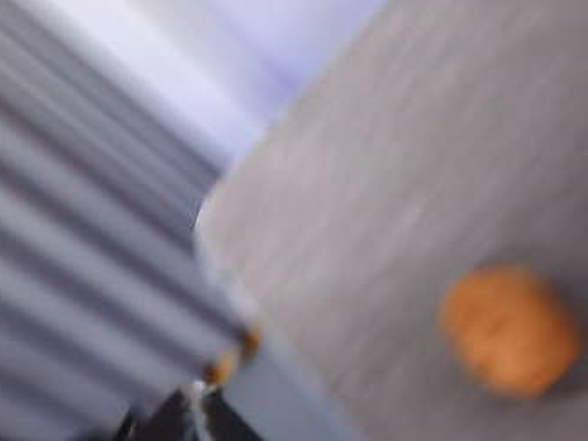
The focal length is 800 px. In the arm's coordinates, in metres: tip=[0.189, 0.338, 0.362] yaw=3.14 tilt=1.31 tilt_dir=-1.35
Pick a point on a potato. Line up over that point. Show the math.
Potato: pixel (510, 331)
Going straight down, the gripper lands: below the image
Gap right in the image ≈ -0.004 m
Gap up in the image ≈ 0.229 m
Image right, in the arm's axes = (cos(yaw), sin(yaw)) = (cos(3.14), sin(3.14)) = (-1.000, 0.002)
Image up, in the arm's axes = (-sin(yaw), cos(yaw)) = (-0.002, -1.000)
Move = gap right * image right + gap up * image up = -0.004 * (-1.000, 0.002) + 0.229 * (-0.002, -1.000) = (0.004, -0.229) m
Target = tip + move = (0.189, 0.338) + (0.004, -0.229) = (0.193, 0.109) m
Distance to move = sqrt(0.004^2 + (-0.229)^2) = 0.229 m
Already lined up (within 0.02 m)? 0.229 >= 0.02, so no
